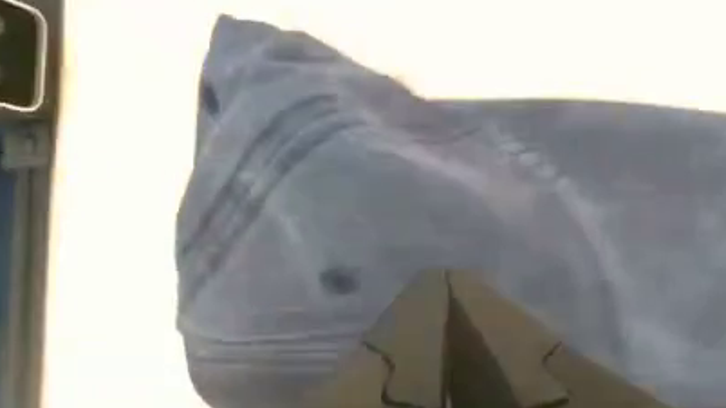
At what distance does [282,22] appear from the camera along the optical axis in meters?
0.214

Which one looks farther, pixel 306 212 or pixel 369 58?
pixel 369 58

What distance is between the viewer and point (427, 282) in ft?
0.319

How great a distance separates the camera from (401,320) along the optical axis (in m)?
0.080

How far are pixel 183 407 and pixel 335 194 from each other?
4.28 inches

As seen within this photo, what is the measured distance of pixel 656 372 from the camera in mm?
143

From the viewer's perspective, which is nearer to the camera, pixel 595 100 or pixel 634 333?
pixel 634 333

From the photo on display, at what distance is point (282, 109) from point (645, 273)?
0.362 ft

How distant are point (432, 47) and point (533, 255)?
8.0 cm

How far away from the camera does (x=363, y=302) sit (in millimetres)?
155

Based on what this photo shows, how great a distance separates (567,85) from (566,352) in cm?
12.7

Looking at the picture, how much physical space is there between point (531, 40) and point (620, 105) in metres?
0.035

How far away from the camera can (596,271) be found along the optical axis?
15.3 cm

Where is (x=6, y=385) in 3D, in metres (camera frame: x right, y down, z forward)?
(-0.142, 0.072, 0.241)

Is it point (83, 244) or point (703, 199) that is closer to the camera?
point (703, 199)

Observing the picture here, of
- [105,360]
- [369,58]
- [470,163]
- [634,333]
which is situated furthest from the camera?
[105,360]

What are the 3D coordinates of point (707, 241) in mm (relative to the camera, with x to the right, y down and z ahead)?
(92, 10, 151)

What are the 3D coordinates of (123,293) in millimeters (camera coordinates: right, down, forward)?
(-91, 34, 229)

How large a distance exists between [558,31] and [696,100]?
4.6 centimetres

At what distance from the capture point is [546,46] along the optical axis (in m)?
0.182

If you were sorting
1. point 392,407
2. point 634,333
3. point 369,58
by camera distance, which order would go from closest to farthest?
1. point 392,407
2. point 634,333
3. point 369,58

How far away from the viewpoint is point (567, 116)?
0.169 meters

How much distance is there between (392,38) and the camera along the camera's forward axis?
0.654 ft
